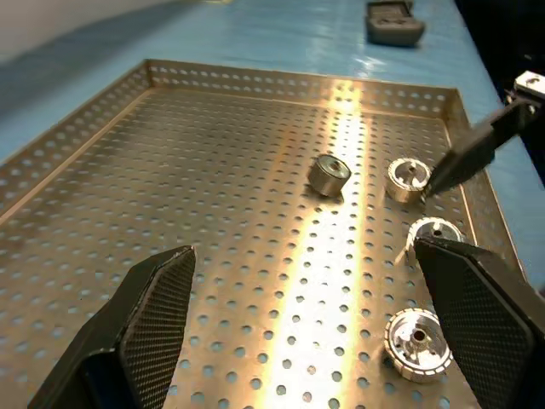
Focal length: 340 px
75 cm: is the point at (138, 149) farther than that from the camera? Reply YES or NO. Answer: NO.
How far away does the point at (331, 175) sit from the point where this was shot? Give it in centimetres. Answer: 27.6 cm.
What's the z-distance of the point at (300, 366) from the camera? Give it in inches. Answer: 7.6 in.
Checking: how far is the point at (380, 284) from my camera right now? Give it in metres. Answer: 0.230 m.
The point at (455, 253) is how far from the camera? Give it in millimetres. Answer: 84 mm.
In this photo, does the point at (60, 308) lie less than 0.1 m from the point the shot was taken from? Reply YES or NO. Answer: NO.
